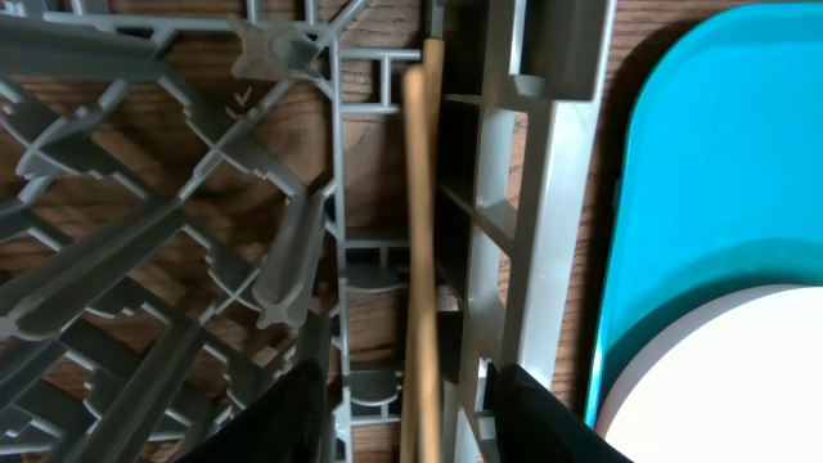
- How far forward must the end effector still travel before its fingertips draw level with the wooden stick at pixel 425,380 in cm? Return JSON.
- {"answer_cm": 4}
